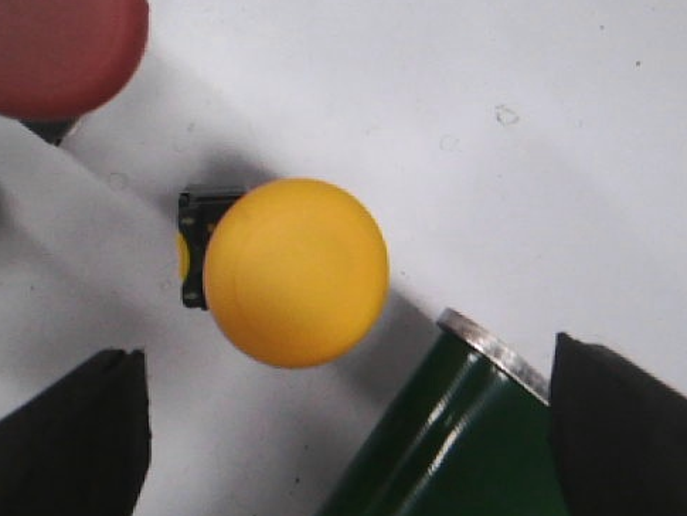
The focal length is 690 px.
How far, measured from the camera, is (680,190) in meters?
0.26

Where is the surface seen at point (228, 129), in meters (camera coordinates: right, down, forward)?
(-0.034, -0.038, 0.206)

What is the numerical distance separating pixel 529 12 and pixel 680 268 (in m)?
0.11

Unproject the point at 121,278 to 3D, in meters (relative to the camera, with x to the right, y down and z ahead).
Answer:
(-0.064, 0.006, 0.202)

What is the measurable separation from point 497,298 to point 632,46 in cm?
10.3

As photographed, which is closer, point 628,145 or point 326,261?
point 326,261

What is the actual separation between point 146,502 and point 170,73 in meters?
0.13

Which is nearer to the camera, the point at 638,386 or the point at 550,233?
the point at 638,386

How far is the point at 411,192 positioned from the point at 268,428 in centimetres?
8.8

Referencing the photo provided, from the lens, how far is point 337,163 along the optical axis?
21.8 centimetres

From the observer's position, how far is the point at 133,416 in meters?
0.11

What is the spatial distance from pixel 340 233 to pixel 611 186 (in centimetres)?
14.7

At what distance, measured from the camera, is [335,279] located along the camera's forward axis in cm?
14.3

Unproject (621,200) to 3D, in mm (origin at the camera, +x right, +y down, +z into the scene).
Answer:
(101, -21, 253)

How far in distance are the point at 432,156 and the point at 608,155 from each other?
0.228 feet

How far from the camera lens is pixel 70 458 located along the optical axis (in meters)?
0.09

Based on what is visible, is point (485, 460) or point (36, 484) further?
point (485, 460)

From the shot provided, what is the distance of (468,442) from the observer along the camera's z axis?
0.16 metres

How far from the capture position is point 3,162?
189 millimetres

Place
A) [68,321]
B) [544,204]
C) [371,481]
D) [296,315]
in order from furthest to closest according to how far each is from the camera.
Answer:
[544,204]
[68,321]
[371,481]
[296,315]

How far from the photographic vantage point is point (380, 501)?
0.530 feet

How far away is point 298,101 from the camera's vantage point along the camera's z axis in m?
0.21

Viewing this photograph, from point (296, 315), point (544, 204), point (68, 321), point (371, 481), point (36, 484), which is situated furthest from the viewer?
point (544, 204)
